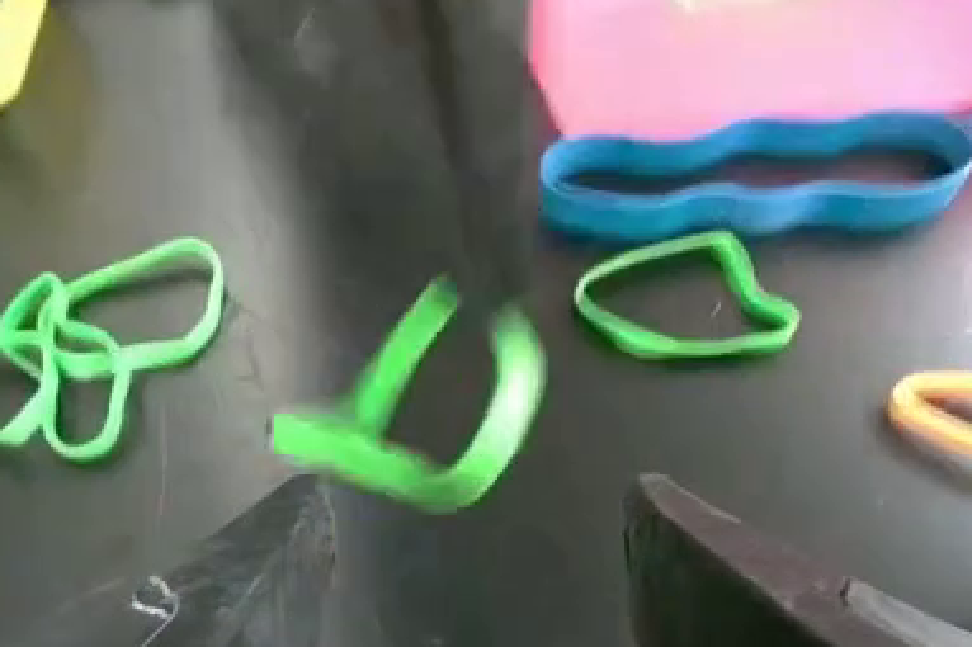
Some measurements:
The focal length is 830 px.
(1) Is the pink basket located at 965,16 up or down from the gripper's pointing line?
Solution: Up.
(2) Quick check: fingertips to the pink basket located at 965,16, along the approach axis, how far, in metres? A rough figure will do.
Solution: 0.22m.
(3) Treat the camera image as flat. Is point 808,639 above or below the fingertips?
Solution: Below.
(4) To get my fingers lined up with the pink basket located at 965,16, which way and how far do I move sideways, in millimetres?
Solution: Right: 182mm.
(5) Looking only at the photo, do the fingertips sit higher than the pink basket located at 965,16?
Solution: No.
